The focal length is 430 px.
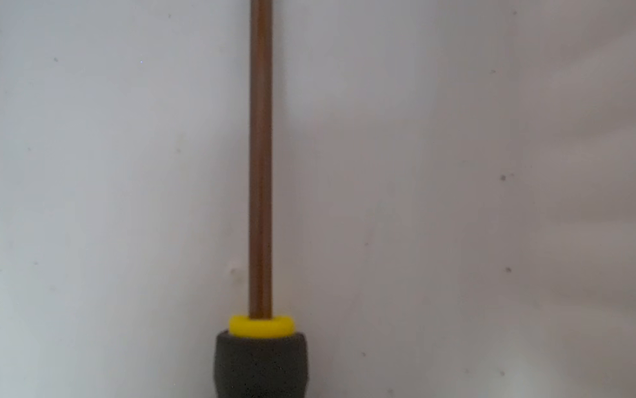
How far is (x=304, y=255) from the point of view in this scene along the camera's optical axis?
4.11 inches

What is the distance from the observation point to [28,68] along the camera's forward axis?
103 mm

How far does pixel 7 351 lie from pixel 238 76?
0.086m

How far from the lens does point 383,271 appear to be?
10.5cm

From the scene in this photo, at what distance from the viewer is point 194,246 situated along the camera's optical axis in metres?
0.102

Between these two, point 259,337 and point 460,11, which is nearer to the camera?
point 259,337

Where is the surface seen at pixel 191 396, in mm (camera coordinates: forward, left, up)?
(100, 31, -46)

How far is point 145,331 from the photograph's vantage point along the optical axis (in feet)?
0.327

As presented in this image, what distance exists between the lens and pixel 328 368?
0.103 metres

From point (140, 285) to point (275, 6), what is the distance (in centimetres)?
7.1

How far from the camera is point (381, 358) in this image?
4.08 inches

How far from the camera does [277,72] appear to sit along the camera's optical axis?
10.8 centimetres

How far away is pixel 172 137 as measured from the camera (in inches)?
4.10

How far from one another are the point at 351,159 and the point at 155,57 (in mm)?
53

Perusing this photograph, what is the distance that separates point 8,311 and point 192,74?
0.236 ft

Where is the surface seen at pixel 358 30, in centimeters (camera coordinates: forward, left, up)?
(10.9, -0.8, 3.6)

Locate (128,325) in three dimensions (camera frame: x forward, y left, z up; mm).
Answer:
(99, 47, -29)

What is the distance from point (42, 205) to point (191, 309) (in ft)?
0.146

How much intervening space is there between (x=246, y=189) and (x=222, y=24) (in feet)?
0.124
